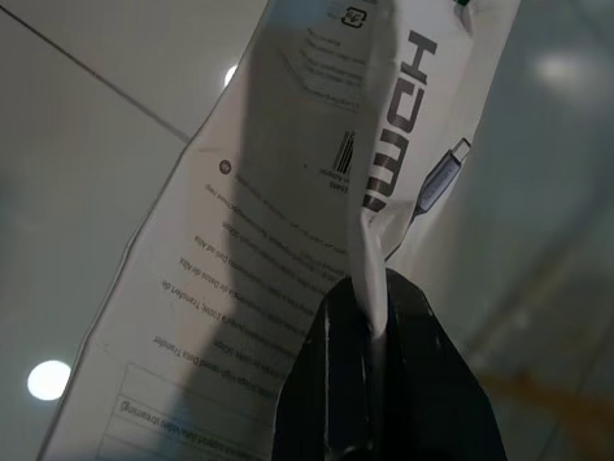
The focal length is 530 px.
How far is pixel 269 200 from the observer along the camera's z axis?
12.1 cm

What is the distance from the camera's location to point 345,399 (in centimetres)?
6.9

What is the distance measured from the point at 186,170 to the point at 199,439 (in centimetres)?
5.5

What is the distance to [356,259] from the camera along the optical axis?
0.268 feet

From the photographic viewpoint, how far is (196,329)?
109mm

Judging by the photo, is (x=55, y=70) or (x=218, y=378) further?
(x=55, y=70)

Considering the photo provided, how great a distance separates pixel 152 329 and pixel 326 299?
42 mm

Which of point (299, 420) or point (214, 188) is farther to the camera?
point (214, 188)

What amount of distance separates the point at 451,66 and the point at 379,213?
1.44 inches

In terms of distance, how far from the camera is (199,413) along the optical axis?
10.6 cm

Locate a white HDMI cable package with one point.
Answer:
(296, 234)

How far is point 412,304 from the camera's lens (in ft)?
0.263

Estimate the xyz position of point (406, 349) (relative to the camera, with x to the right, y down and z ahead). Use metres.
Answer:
(0.014, 0.017, 0.074)

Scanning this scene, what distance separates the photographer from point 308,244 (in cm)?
12.4

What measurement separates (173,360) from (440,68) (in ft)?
0.254

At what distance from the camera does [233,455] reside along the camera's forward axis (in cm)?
10.9

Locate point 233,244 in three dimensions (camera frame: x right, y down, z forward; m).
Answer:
(-0.016, 0.003, 0.118)

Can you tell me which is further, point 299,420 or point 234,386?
point 234,386
